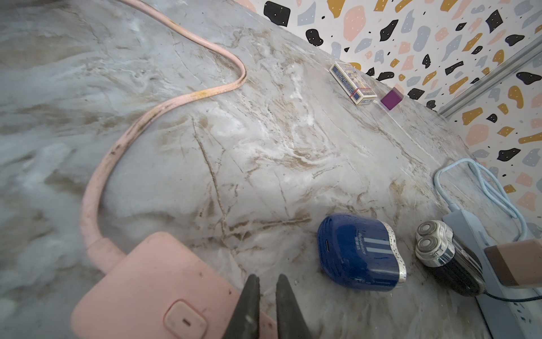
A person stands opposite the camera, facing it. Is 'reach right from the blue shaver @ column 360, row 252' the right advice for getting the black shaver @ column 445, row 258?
no
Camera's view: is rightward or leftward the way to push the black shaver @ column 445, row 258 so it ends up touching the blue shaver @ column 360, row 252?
leftward
